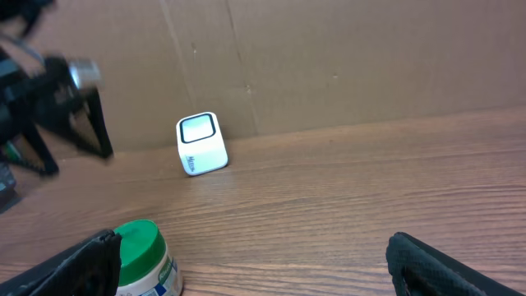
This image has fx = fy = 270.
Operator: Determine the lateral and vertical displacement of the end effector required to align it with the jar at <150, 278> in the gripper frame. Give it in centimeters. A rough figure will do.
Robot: 11 centimeters to the left; 15 centimeters down
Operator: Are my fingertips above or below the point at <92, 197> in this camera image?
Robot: below
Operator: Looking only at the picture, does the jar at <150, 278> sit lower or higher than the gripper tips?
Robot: lower
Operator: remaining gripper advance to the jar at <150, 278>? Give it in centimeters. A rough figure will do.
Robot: 11 centimeters
